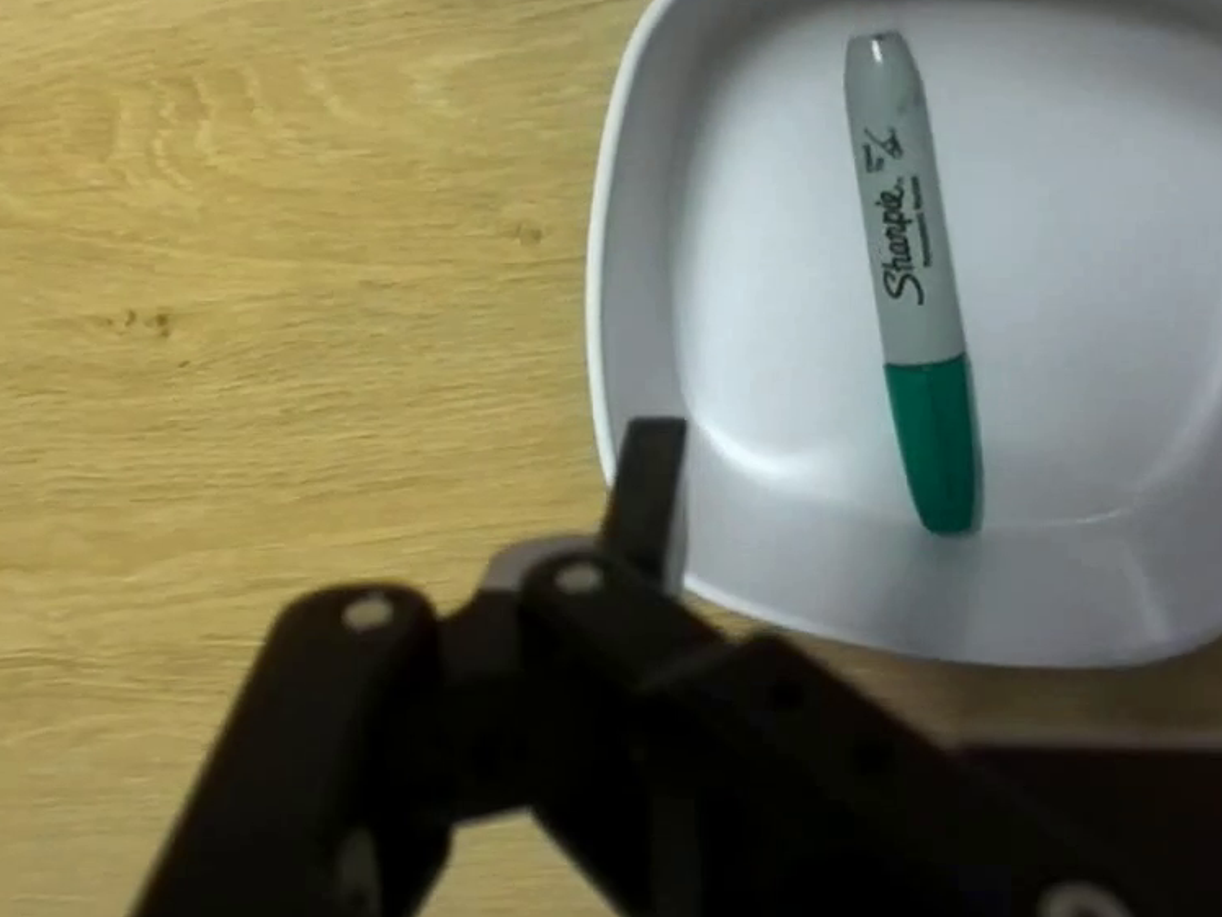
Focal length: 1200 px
hey, in this photo is the container @ column 1128, row 259 on the left or right side of the smooth-looking barrel?
right
Is the smooth-looking barrel narrow enough for the fingers, given they open to 0.01 meters?
no
